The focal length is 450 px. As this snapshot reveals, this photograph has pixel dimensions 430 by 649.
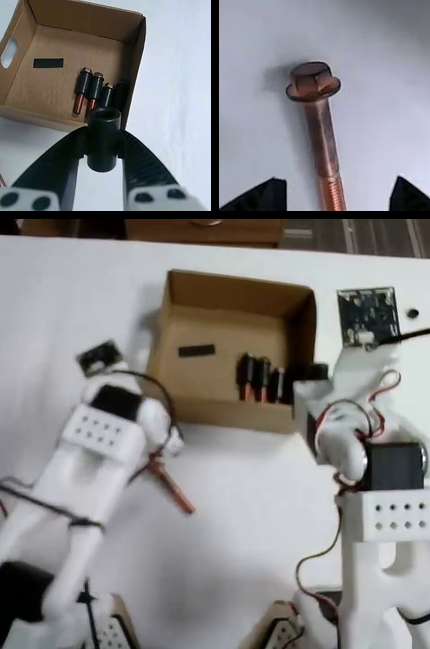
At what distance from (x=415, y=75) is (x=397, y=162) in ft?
0.131

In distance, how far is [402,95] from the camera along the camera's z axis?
198 mm

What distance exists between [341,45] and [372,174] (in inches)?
2.37

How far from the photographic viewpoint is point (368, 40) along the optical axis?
18.9 centimetres

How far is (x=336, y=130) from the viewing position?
0.647 feet

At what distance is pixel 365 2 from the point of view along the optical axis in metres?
0.185

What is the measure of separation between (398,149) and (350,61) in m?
0.046

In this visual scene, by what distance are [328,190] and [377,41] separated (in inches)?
2.59

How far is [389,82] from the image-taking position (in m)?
0.195

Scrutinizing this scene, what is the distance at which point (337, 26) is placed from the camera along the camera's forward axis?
0.610ft

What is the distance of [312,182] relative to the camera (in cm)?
20.2

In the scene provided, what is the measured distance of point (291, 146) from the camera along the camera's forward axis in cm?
19.6

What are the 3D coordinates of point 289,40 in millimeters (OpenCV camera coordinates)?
(-14, -26, 184)

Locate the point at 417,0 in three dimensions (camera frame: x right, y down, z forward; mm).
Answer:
(37, -42, 188)

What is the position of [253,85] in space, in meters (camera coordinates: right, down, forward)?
(-0.029, -0.008, 0.187)

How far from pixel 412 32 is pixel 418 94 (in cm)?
2.7

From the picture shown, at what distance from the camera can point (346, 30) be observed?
18.7cm
